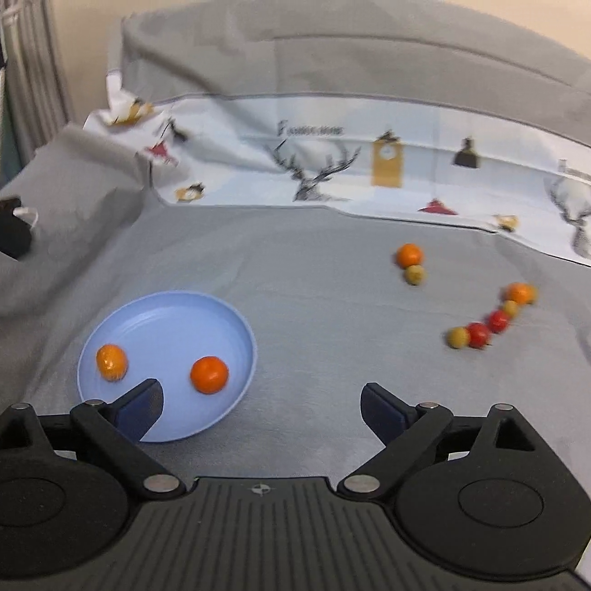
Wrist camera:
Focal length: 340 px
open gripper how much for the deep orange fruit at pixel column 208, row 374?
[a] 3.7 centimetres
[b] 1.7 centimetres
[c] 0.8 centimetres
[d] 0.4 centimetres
a
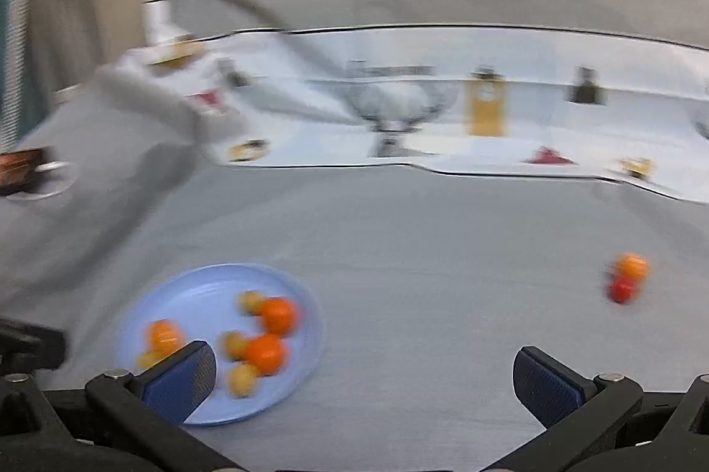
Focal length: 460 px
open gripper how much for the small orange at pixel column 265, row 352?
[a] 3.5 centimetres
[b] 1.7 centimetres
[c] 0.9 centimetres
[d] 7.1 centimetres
a
